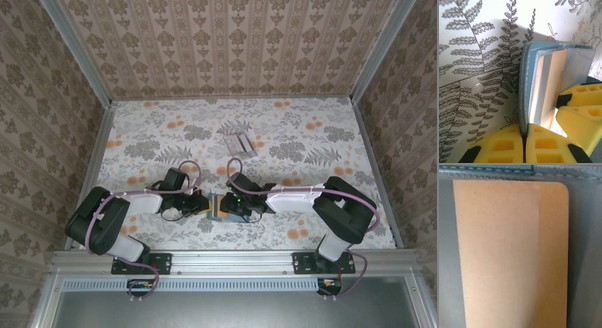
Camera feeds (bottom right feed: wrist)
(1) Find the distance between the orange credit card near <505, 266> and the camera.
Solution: The camera is 8.9 centimeters from the orange credit card near <505, 266>.
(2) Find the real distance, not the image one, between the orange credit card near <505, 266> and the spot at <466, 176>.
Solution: Close to 2.8 centimeters.
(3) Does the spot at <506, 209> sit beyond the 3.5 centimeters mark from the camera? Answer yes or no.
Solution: yes
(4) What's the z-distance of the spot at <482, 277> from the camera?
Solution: I'd estimate 9.4 centimeters.
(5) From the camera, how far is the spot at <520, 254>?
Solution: Estimated at 8.5 centimeters.
